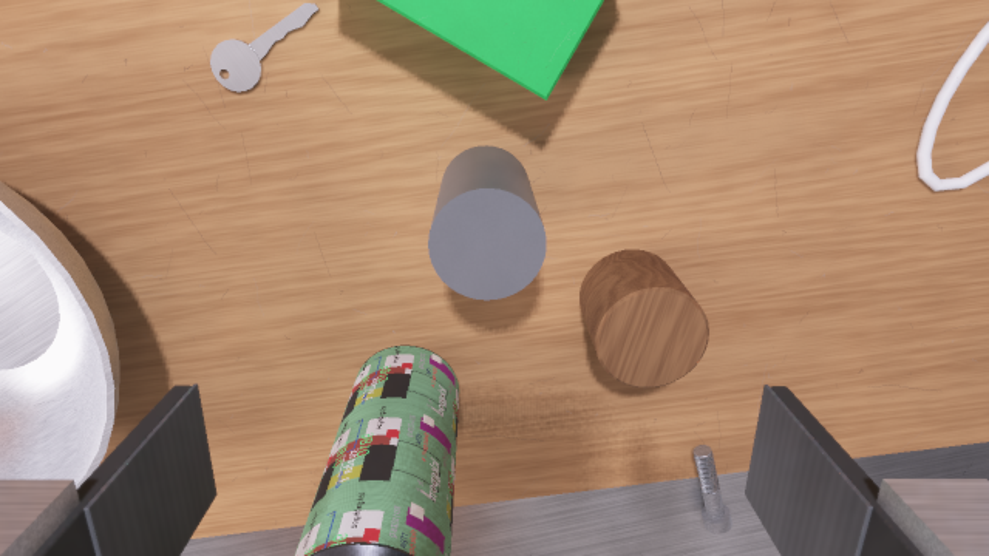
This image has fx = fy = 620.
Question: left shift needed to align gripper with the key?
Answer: yep

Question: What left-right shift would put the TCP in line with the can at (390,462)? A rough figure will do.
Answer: left by 3 centimeters

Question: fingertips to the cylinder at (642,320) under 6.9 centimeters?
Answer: nope

